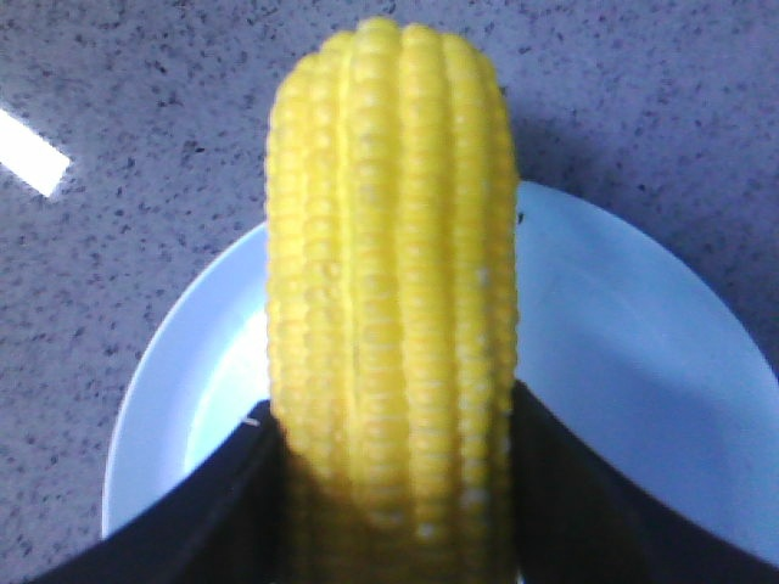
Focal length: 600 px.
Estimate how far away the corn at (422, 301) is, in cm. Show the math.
Physical size ≈ 4.3 cm
Endpoints: (268, 301), (515, 301)
Size in the image = 515 - 268 = 247 px
Depth = focal length * physical size / size in the image = 600 * 4.3 / 247 = 10.4 cm
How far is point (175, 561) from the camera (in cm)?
6.6
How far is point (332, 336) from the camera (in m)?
0.098
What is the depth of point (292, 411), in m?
0.100
